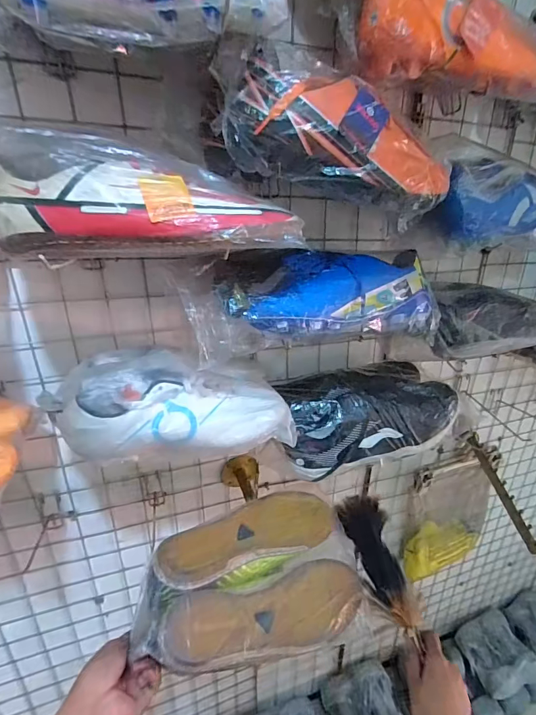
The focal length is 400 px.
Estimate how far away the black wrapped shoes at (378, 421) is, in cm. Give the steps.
Edges: (282, 446), (459, 401)
Actual span parallel to the image plane ~ 28.2 cm
Span in pixels = sqrt((459 - 282)**2 + (446 - 401)**2) = 183 px
Depth = focal length * actual span / span in pixels = 400 * 28.2 / 183 = 61.6 cm
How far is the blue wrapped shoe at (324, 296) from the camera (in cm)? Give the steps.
Edges: (216, 295), (431, 295)
Actual span parallel to the image plane ~ 27.1 cm
Span in pixels = 431 - 216 = 215 px
Depth = focal length * actual span / span in pixels = 400 * 27.1 / 215 = 50.4 cm
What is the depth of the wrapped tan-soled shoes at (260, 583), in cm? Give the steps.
Edges: (128, 639), (362, 582)
Actual span parallel to the image plane ~ 31.4 cm
Span in pixels = sqrt((362 - 128)**2 + (639 - 582)**2) = 241 px
Depth = focal length * actual span / span in pixels = 400 * 31.4 / 241 = 52.1 cm
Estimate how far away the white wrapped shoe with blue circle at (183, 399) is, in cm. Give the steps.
Edges: (40, 405), (287, 405)
Actual span parallel to the image plane ~ 30.1 cm
Span in pixels = 287 - 40 = 247 px
Depth = focal length * actual span / span in pixels = 400 * 30.1 / 247 = 48.7 cm
